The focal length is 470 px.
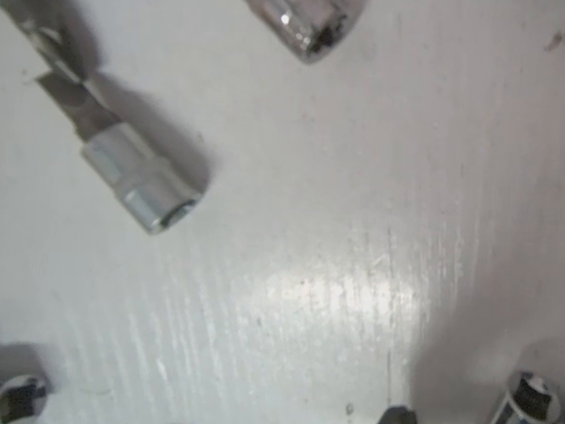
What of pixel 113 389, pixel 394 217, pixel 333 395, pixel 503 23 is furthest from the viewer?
pixel 113 389

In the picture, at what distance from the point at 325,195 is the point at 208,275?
3.2 centimetres

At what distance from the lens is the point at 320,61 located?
0.085 meters

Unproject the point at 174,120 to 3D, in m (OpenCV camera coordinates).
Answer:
(-0.019, -0.017, 0.101)

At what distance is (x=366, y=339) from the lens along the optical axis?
0.101m

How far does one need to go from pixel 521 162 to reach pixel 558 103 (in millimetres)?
12

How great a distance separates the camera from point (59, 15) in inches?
3.94

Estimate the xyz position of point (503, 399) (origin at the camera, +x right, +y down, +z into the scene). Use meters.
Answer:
(0.044, 0.036, 0.091)

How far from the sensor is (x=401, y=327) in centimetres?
9.7

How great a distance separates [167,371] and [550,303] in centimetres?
8.6

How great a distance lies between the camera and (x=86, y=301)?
126mm

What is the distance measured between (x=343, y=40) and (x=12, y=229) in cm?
8.4

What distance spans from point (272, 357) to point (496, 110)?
0.229 ft

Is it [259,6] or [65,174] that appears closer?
[259,6]

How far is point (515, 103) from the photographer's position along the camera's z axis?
0.072m

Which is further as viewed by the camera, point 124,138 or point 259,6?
point 124,138

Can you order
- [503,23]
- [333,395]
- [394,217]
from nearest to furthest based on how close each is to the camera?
1. [503,23]
2. [394,217]
3. [333,395]

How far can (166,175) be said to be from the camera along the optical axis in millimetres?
101

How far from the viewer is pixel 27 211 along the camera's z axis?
4.84 inches

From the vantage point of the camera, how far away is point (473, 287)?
0.087 meters

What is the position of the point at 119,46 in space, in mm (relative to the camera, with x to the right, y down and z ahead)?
(-29, -30, 100)

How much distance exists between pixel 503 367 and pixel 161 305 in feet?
0.244

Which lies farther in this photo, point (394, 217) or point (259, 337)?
point (259, 337)
